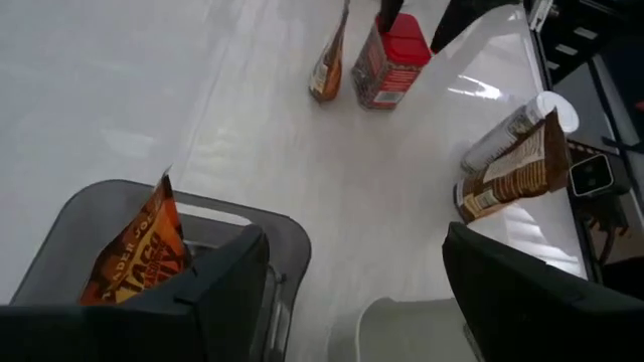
| depth gap the surface at x=207, y=20 vs the surface at x=398, y=34 (millimeters) | 55 |
| the surface at x=346, y=259 distance from lens (millimeters) | 295 |
| sensor-to-surface at x=167, y=25 distance (millimeters) | 352 |
| the surface at x=462, y=171 depth from viewpoint (millimeters) | 376 |
| the surface at x=295, y=185 depth (millimeters) | 312 |
| the surface at x=623, y=76 camera distance (millimeters) | 2064 |
